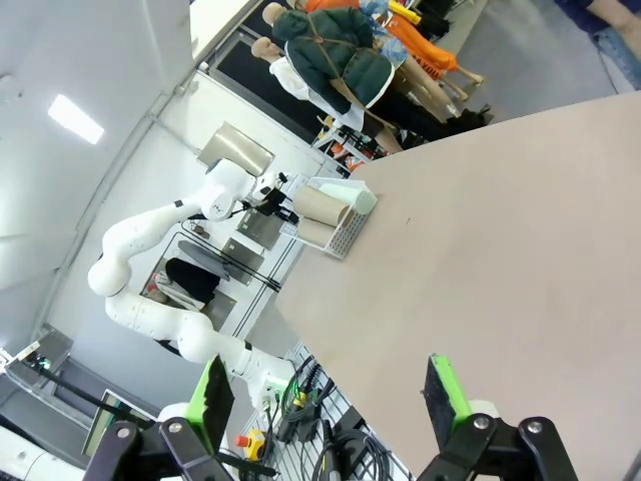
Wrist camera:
Which of the spot at x=93, y=89 and the spot at x=210, y=106 is the camera farther from? Return JSON.
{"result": "spot at x=210, y=106"}
Next: depth of the spot at x=419, y=68 minus depth of the table seen at x=521, y=251. (in metres) Return JSON.
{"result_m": 1.81}
Need depth of the spot at x=207, y=155 from the camera. (in metres) Return JSON.
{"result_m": 4.04}
Who's closer to the camera, the spot at x=565, y=374 or the spot at x=97, y=210? Return JSON.
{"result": "spot at x=565, y=374"}
How far off is the table seen at x=521, y=251 from the spot at x=93, y=89 (metres)? Return JSON.
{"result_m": 3.11}
What's the camera's distance to the spot at x=85, y=191 (metres)? Return JSON.
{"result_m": 3.21}
